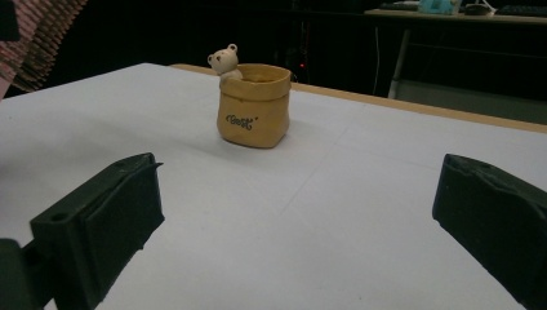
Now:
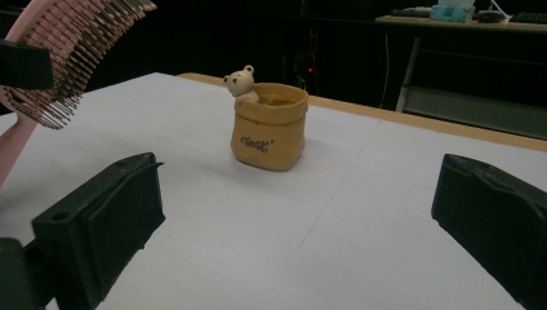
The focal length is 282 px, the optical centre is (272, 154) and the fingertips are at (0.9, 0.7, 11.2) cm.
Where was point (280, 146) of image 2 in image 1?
[264, 123]
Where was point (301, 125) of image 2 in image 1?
[284, 103]
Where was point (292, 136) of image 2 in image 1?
[275, 113]
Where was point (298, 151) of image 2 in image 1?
[283, 130]
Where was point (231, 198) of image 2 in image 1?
[216, 172]
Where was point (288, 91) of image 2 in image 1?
[272, 71]
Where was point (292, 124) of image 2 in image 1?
[275, 101]
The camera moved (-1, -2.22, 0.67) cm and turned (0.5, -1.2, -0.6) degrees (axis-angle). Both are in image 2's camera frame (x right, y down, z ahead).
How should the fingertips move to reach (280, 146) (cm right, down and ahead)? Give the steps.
Same point in image 1: (264, 123)
Lens distortion: small
Corrected for the turn = (264, 123) rotated by (-0.5, 1.2, 0.6) degrees = (270, 125)
Disparity in y = 125 − 146 = -21 px
Pixels from centre = 125 − 154 = -29 px
Depth = (focal length × move down − pixels from centre × move ahead) ÷ disparity = (282 × (-2.22) − (-29) × 0.67) ÷ (-21) = (-626.04 − (-19.43)) ÷ (-21) = -606.61 ÷ (-21) = 28.9 cm
Right of the camera = (x − centre x) × depth ÷ focal length = (280 − 272) × 28.9 ÷ 282 = 0.8 cm
Down from the camera = (y − centre y) × depth ÷ focal length = (146 − 154) × 28.9 ÷ 282 = -0.8 cm
Offset = (right, down, depth) − fingertips = (0.8, -0.8, 28.9) − (0.9, 0.7, 11.2) = (-0.1, -1.5, 17.7) cm
Between the fingers? no
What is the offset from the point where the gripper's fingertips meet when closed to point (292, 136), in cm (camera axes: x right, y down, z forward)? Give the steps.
Same point in image 1: (275, 113)
Lens distortion: small
Corrected for the turn = (275, 113) rotated by (-0.5, 1.2, 0.6) degrees = (281, 116)
Disparity in y = 116 − 136 = -20 px
Pixels from centre = 116 − 154 = -38 px
Depth = (focal length × move down − pixels from centre × move ahead) ÷ disparity = (282 × (-2.22) − (-38) × 0.67) ÷ (-20) = (-626.04 − (-25.46)) ÷ (-20) = -600.58 ÷ (-20) = 30.0 cm
Right of the camera = (x − centre x) × depth ÷ focal length = (292 − 272) × 30.0 ÷ 282 = 2.1 cm
Down from the camera = (y − centre y) × depth ÷ focal length = (136 − 154) × 30.0 ÷ 282 = -1.9 cm
Offset = (right, down, depth) − fingertips = (2.1, -1.9, 30.0) − (0.9, 0.7, 11.2) = (1.2, -2.6, 18.8) cm
Between the fingers? no
